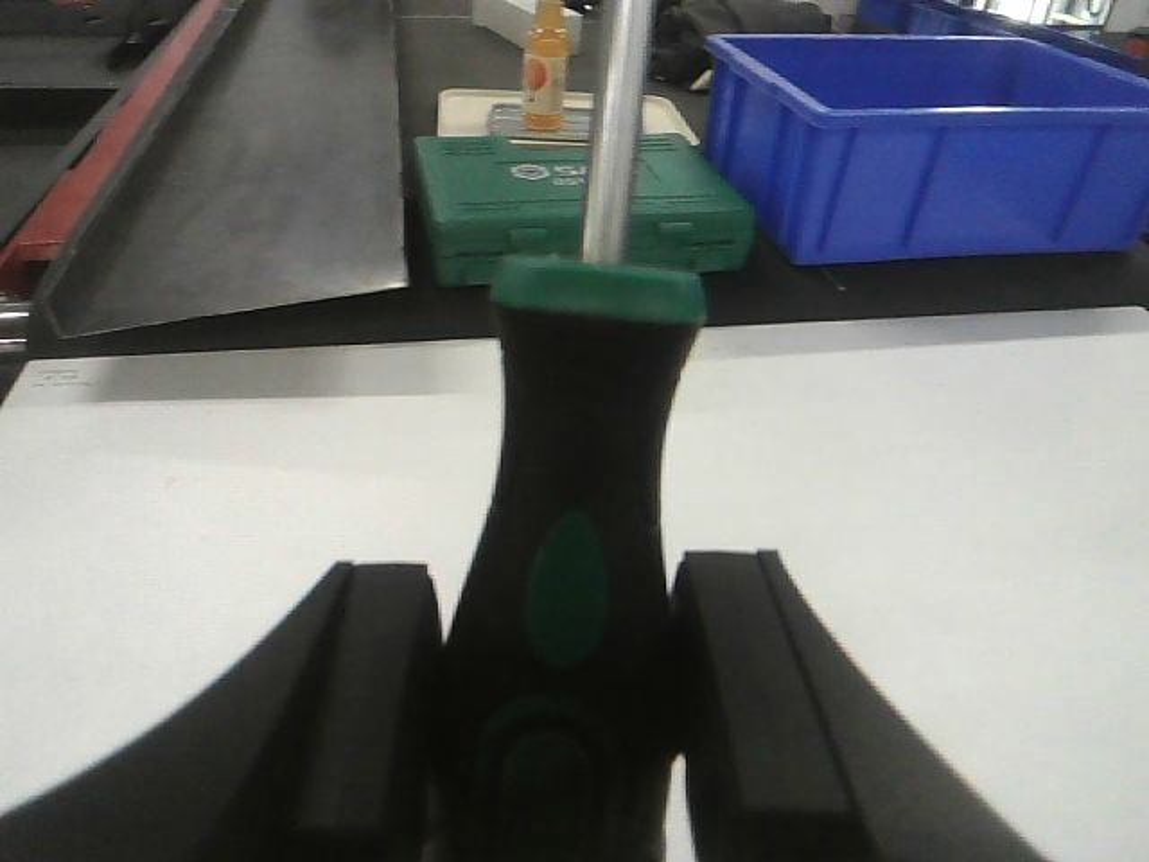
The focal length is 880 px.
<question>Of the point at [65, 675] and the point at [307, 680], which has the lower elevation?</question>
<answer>The point at [65, 675]</answer>
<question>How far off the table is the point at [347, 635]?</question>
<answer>371 mm</answer>
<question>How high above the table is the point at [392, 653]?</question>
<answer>372 mm</answer>
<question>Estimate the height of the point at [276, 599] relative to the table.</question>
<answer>0 mm</answer>
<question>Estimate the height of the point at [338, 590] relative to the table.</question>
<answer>370 mm</answer>
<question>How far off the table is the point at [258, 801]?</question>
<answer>381 mm</answer>
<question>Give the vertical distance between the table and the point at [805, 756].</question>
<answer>381 mm</answer>
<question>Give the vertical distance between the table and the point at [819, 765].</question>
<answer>381 mm</answer>
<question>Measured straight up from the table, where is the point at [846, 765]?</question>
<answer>382 mm</answer>
